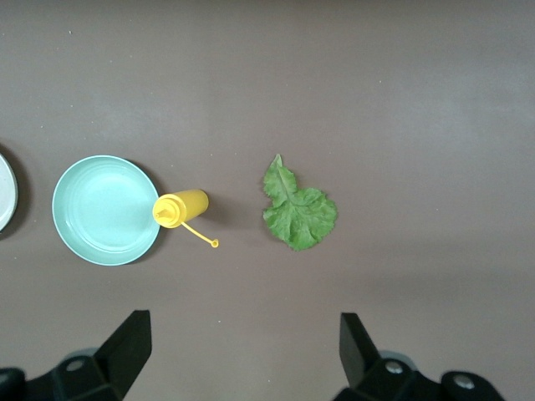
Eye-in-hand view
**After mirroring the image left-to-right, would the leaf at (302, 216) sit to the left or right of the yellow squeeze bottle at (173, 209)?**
left

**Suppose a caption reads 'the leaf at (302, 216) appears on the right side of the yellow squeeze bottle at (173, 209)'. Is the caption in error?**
no

